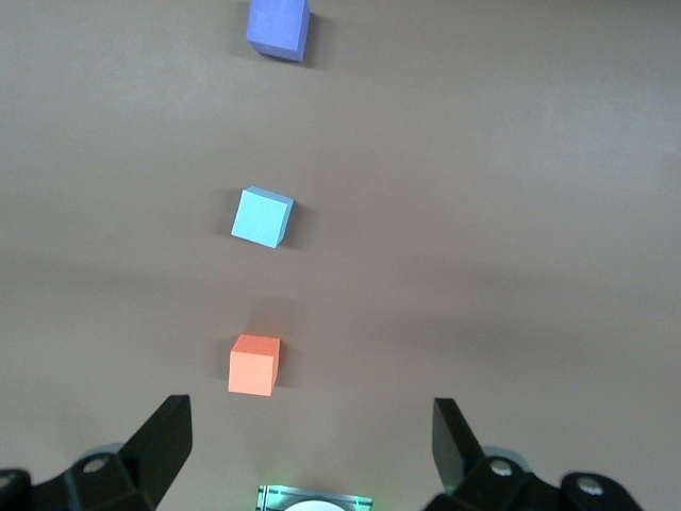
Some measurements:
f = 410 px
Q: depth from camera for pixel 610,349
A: approx. 62.7 centimetres
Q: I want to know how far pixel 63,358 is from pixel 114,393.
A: approx. 9.4 centimetres
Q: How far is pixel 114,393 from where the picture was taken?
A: approx. 64.7 centimetres
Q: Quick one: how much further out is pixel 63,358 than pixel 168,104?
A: approx. 9.1 centimetres
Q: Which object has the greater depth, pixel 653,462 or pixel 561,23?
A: pixel 653,462
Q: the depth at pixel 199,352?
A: approx. 63.0 centimetres
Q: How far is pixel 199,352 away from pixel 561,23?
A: approx. 67.5 centimetres
